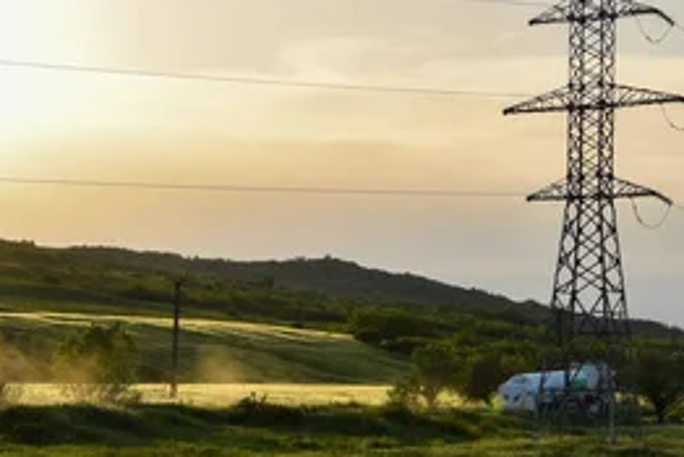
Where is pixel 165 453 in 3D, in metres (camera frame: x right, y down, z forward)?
(-6.42, 8.20, 48.85)

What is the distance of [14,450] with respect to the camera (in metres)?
47.6

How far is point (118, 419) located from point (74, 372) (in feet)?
51.8

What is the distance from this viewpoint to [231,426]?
63663mm

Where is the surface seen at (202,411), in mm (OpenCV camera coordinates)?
(-6867, 9007, 66068)

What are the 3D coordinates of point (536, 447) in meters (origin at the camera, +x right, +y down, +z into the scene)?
(8.13, 9.23, 57.32)

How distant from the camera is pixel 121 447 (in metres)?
51.6

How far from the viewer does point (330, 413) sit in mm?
70141

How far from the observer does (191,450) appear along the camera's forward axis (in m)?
50.4

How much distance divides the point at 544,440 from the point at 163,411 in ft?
59.9

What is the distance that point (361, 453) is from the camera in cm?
5256

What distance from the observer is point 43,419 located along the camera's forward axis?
5624 centimetres

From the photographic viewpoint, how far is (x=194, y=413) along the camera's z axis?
2578 inches

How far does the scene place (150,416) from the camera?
61981mm
